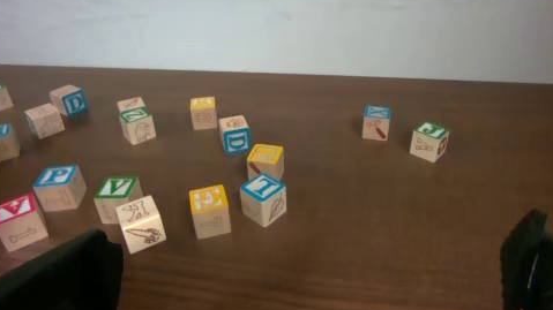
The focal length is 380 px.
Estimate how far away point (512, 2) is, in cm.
55.7
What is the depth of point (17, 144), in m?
0.444
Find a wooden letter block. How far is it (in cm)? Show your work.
Location: (17, 220)
Edge pixels: (10, 200), (27, 243)
Span in the image = √((27 - 10)² + (243 - 200)²) = 46 px
True span ≈ 4.0 cm
Distance from the camera = focal length × true span / span in the image = 380 × 4.0 / 46 = 33.0 cm
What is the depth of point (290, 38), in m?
0.622
